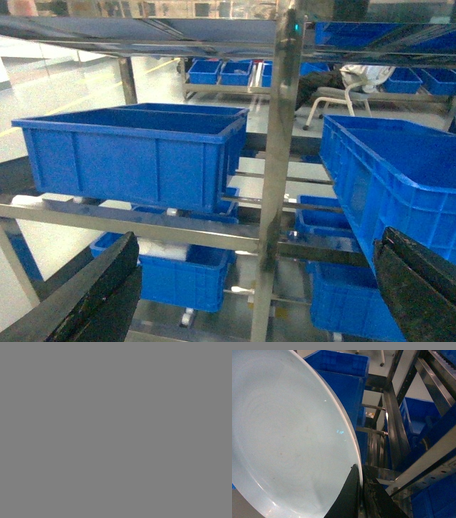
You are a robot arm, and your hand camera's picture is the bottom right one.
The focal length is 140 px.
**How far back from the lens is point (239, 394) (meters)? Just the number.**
0.125

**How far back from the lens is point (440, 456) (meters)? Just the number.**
0.283

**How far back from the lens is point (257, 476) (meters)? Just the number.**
0.166

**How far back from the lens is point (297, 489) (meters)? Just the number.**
0.147

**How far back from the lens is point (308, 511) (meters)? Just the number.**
0.146

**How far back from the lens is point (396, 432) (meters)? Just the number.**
0.604

